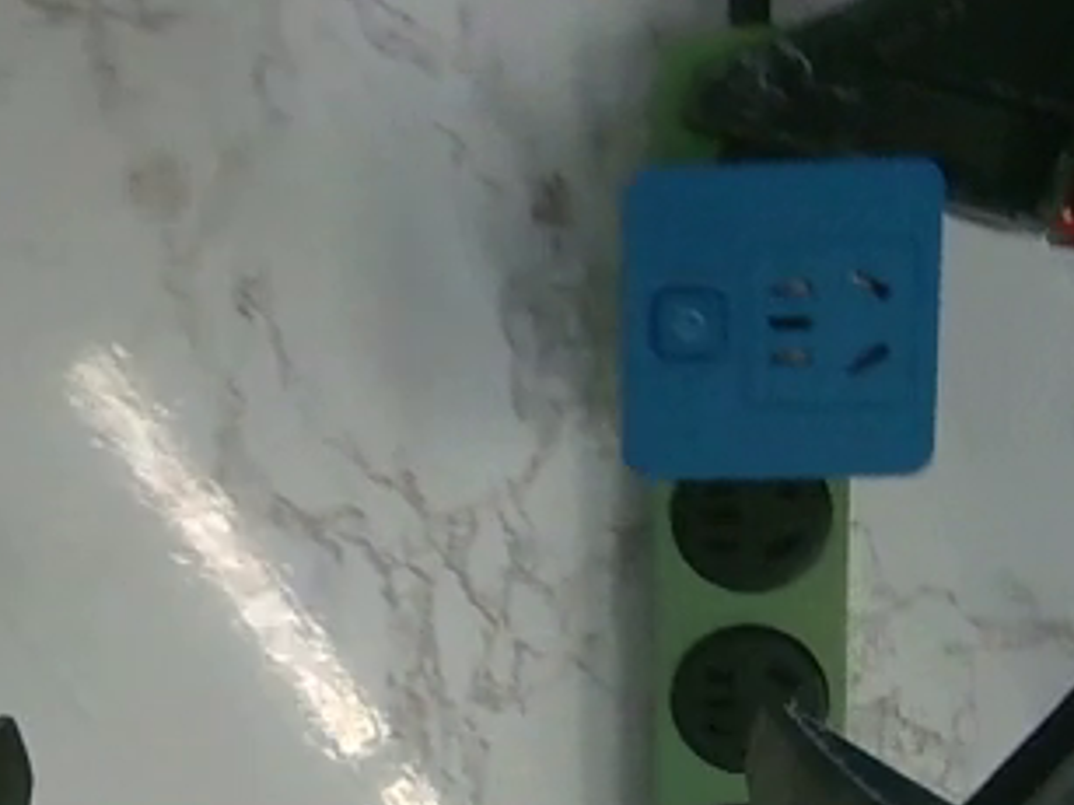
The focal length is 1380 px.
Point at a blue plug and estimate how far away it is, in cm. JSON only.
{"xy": [781, 320], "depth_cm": 25.3}
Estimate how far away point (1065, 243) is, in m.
0.30
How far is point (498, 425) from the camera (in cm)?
33.4
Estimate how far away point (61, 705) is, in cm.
29.7
